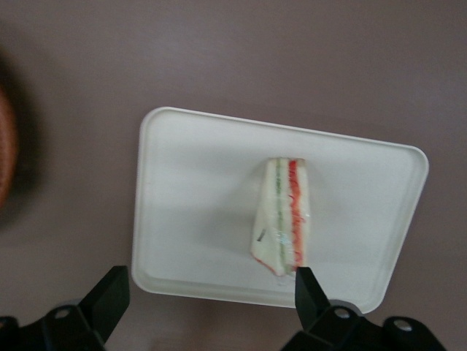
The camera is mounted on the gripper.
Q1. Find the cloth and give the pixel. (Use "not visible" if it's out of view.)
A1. not visible

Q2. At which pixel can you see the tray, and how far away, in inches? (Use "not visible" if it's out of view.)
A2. (x=197, y=190), 15.0 inches

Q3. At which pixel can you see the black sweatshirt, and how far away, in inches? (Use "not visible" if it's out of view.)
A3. not visible

